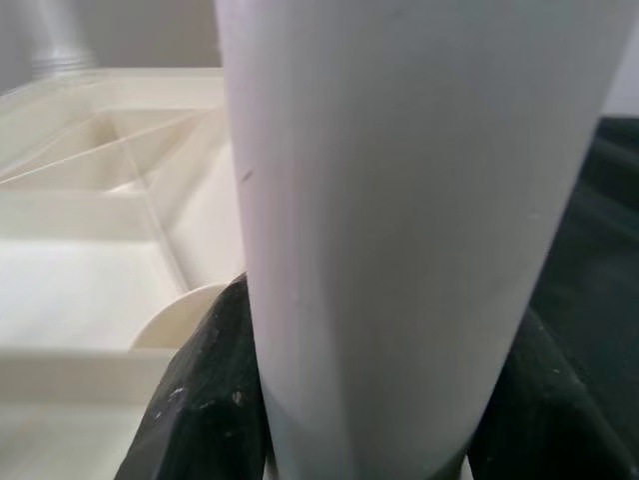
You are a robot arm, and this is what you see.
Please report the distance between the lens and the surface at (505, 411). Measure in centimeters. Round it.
6 centimeters.
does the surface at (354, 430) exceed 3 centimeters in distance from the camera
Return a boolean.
True
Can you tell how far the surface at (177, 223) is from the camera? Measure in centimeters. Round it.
30 centimeters.
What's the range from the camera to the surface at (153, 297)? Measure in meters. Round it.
0.24 meters.
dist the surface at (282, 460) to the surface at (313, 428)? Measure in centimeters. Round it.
1 centimeter.
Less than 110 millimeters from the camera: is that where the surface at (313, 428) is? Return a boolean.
True
